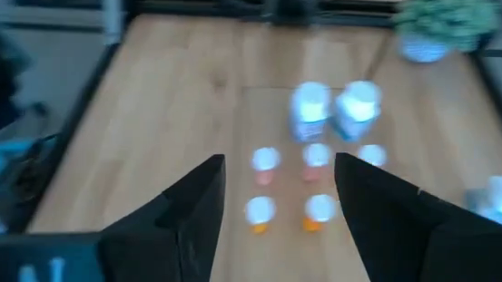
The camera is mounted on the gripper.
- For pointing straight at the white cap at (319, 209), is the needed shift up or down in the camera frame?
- Down.
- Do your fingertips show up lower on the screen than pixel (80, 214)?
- No.
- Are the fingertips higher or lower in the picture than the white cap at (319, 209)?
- Higher.
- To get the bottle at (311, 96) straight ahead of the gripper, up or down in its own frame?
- Down.
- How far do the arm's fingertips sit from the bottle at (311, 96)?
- 0.271 metres.
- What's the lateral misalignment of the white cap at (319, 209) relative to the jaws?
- Right 0.057 metres.
